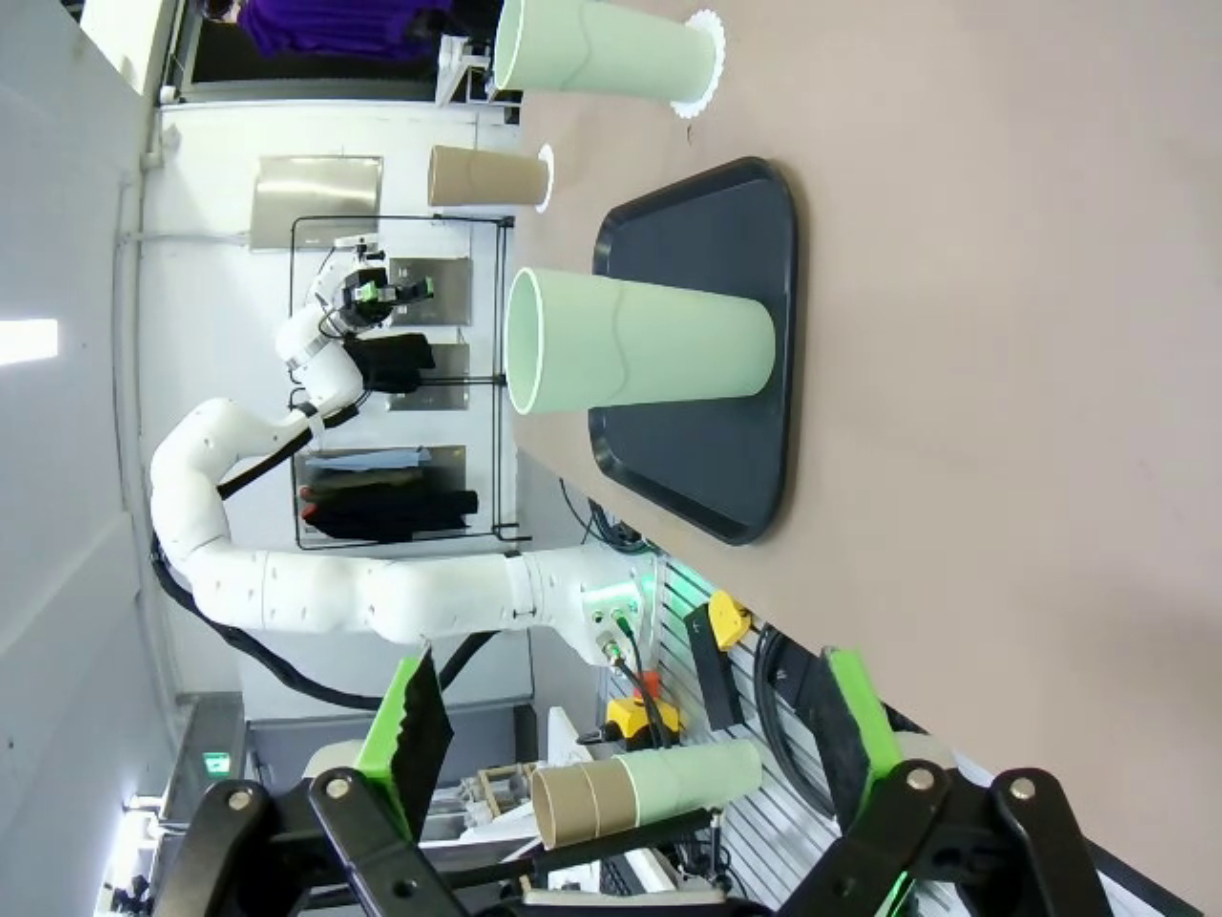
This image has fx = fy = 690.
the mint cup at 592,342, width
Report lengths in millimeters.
70 millimeters.
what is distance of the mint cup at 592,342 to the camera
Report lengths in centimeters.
37.4 centimeters.
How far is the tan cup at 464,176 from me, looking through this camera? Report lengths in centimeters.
83.1 centimeters.
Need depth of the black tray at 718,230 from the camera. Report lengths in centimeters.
48.3 centimeters.
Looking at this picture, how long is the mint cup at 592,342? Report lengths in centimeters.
17.1 centimeters.
